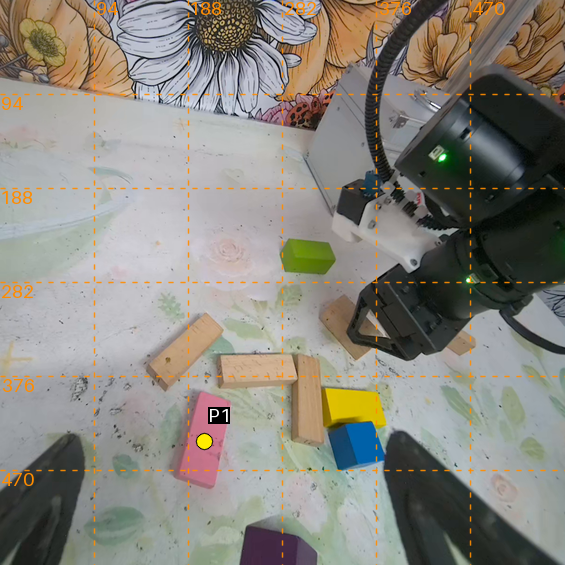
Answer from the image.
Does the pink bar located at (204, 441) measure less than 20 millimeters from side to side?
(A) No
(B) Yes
(A)
